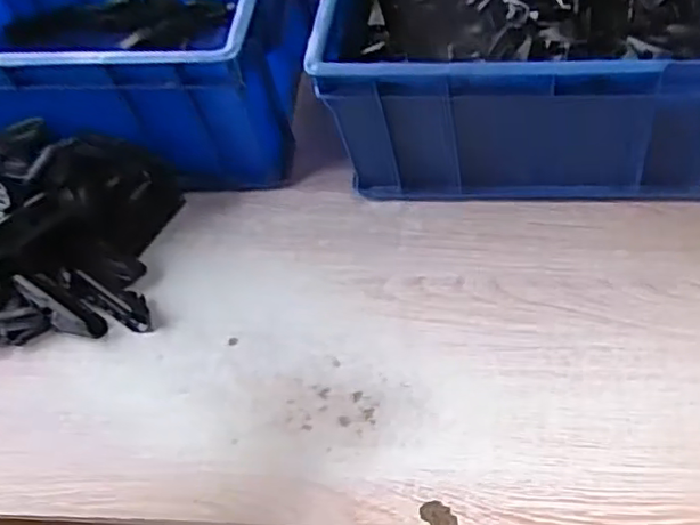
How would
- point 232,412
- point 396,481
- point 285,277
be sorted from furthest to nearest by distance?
point 285,277 → point 232,412 → point 396,481

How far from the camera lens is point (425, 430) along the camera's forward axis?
0.45 m

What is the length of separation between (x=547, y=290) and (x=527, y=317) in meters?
0.03

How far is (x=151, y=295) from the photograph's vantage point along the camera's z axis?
572mm

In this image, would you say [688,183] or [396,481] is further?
[688,183]

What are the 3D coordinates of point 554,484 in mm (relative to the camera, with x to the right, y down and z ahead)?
(132, 144, 401)

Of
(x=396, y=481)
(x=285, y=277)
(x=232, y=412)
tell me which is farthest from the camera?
(x=285, y=277)

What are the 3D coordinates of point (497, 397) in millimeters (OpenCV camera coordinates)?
(104, 95, 449)

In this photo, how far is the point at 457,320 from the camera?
0.49 metres

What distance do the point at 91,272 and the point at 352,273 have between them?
0.638 ft

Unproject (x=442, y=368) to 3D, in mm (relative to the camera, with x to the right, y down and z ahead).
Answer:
(68, 77, 472)

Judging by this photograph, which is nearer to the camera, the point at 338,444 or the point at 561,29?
the point at 338,444

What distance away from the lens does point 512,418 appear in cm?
43.7

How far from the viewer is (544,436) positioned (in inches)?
16.72

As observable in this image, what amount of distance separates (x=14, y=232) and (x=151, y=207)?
0.09m

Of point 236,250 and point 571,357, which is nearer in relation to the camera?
point 571,357

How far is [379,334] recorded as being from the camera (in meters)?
0.50

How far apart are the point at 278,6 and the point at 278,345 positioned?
28.9 cm

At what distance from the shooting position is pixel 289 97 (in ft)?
2.14

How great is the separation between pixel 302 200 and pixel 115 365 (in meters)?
0.20

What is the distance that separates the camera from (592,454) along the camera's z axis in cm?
41.0

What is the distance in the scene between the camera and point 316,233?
58.5 cm

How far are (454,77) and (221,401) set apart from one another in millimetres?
281
